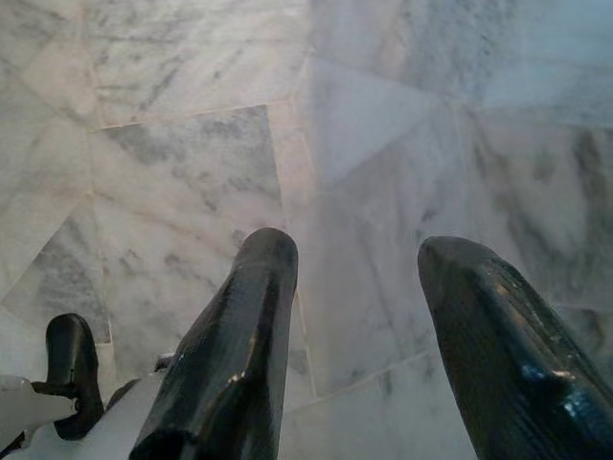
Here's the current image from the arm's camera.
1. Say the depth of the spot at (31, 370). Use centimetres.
62.1 cm
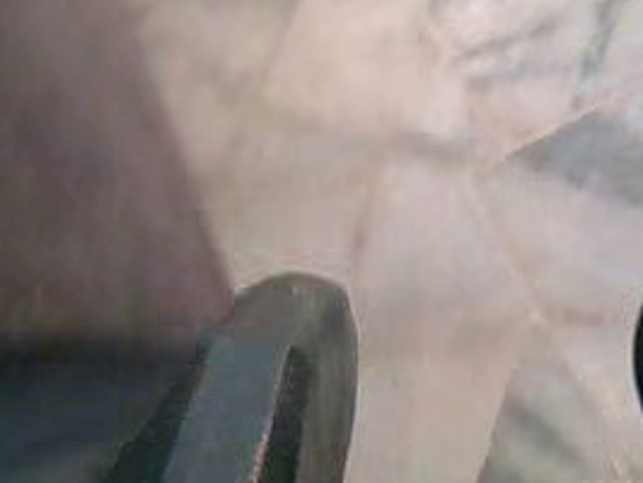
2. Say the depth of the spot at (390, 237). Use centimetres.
65.5 cm
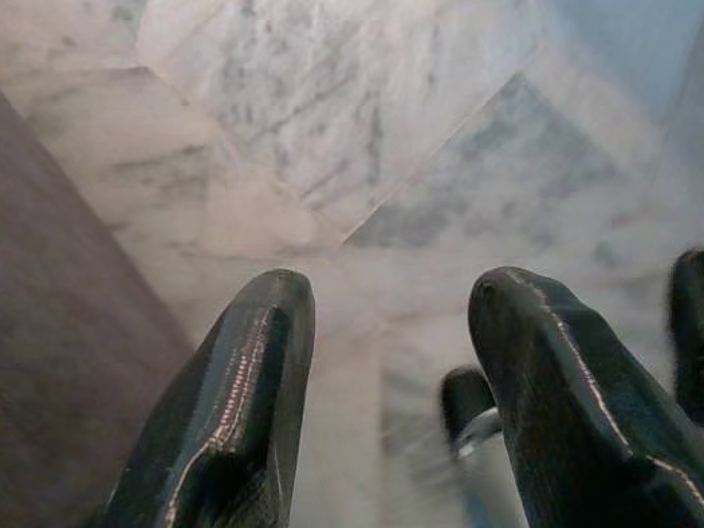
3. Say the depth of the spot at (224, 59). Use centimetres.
66.5 cm
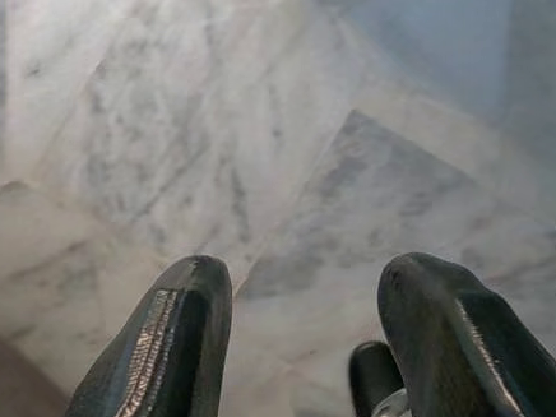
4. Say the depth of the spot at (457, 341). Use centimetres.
7.1 cm
